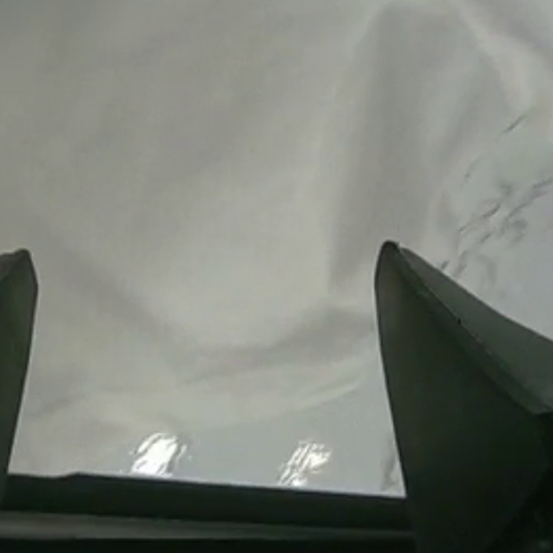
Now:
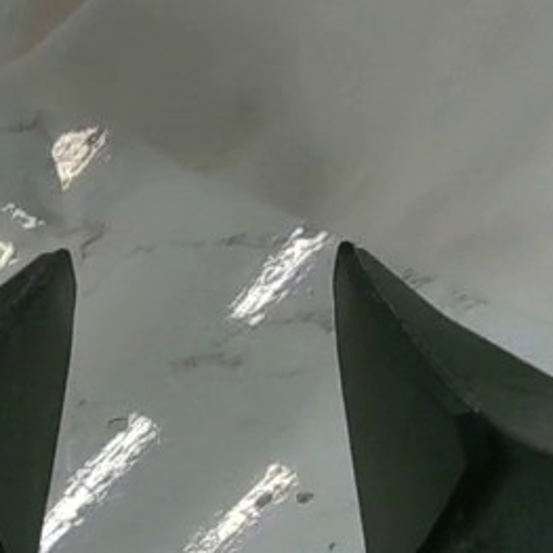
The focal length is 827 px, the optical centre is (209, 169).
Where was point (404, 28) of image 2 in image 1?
out of view
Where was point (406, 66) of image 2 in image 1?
out of view
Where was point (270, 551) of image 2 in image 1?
out of view
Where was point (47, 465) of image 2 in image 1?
on the gripper
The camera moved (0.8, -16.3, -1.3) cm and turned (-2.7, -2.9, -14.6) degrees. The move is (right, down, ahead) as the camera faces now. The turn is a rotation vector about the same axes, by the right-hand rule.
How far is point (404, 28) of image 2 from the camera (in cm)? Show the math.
Match in image 1: out of view, so can't triangulate
Depth by eye ~ 15.5 cm
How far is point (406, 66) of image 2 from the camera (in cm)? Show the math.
Match in image 1: out of view, so can't triangulate
Depth by eye ~ 16.0 cm
